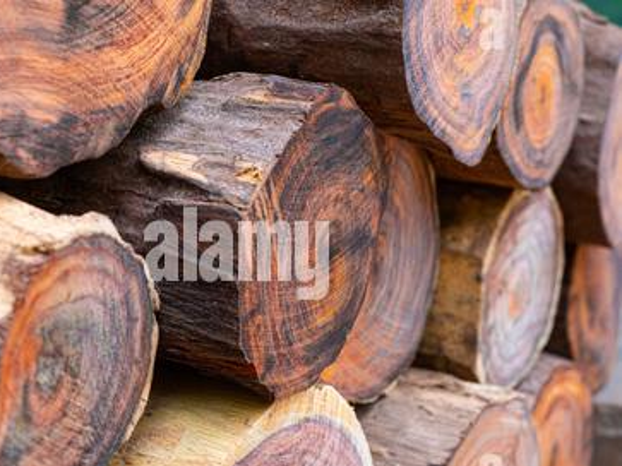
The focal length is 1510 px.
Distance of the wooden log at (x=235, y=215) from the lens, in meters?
about 0.967 metres

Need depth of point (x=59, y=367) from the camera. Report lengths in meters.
about 0.929 metres

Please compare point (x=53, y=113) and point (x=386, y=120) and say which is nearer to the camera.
point (x=53, y=113)

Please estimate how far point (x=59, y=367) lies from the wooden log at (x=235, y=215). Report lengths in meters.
about 0.150 metres

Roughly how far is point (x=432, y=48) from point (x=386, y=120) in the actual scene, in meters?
about 0.065 metres

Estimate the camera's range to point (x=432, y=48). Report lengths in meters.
about 1.121 metres

